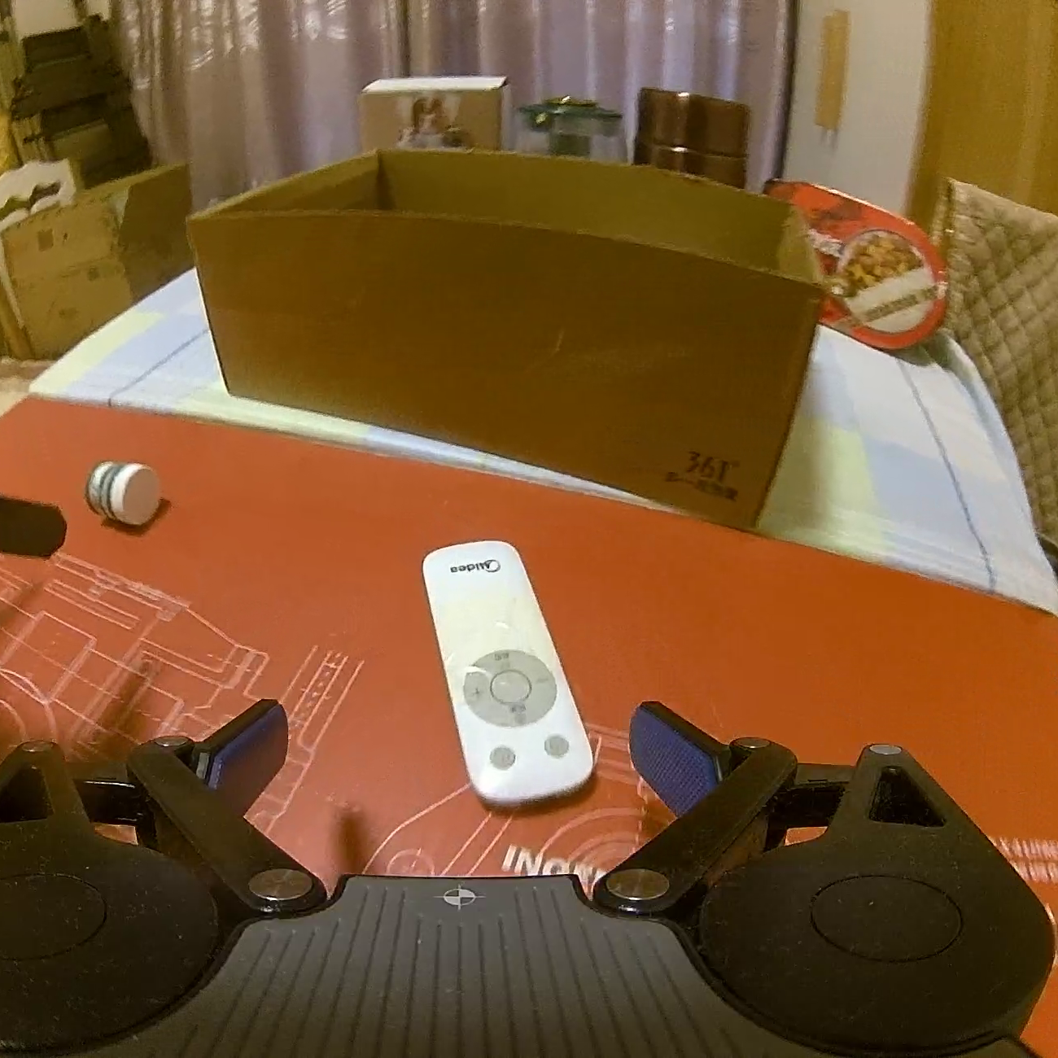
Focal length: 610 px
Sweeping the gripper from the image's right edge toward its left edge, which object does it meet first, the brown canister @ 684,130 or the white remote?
the brown canister

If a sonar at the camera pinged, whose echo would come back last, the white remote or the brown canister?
the brown canister

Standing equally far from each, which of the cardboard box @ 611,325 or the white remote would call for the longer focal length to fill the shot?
the white remote

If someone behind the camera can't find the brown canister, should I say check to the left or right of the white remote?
right

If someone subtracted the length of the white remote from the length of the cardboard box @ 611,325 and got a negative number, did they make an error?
yes

